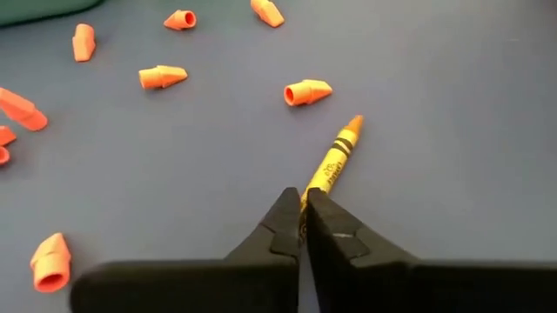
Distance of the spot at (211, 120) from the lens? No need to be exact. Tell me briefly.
The depth is 14cm.
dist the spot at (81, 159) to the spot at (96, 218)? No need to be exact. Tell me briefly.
~4cm
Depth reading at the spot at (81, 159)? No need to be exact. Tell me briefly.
The spot at (81, 159) sits about 14cm away.
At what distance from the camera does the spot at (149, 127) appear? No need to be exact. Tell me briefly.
I'd estimate 15cm.
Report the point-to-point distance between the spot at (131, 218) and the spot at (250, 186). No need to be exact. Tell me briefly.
It's about 5cm.
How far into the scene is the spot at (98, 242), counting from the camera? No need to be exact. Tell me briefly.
Maybe 12cm.
